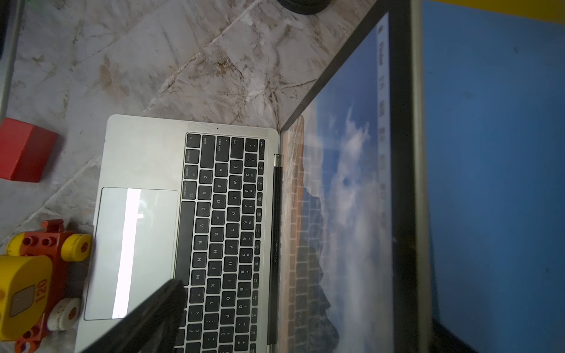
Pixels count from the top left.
- how far ahead of the gripper tips is the laptop along its axis
- 0.138 m.
- Sideways, where's the laptop compared to the fingertips?
- 0.004 m right.
